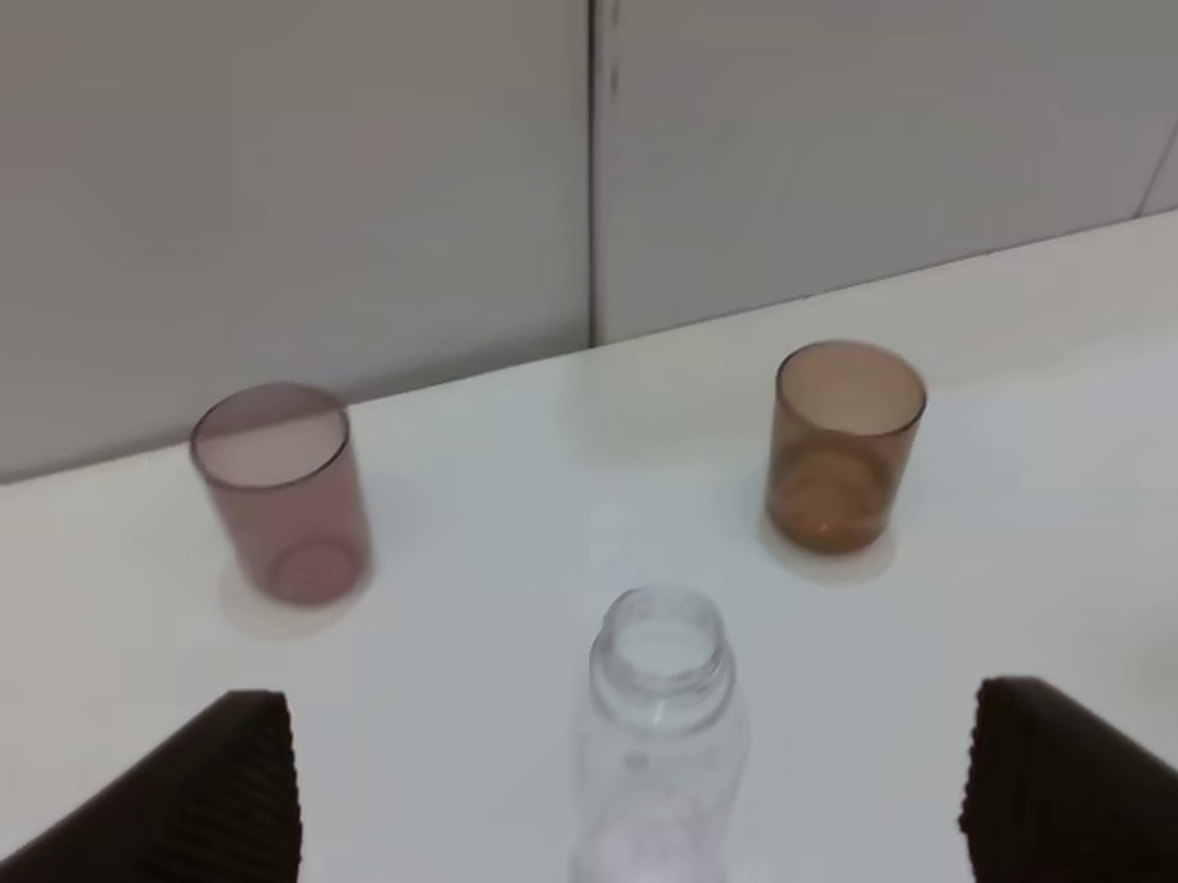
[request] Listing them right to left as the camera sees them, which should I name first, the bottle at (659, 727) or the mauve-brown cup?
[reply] the bottle
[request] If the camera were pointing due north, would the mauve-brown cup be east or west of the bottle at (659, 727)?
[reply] west
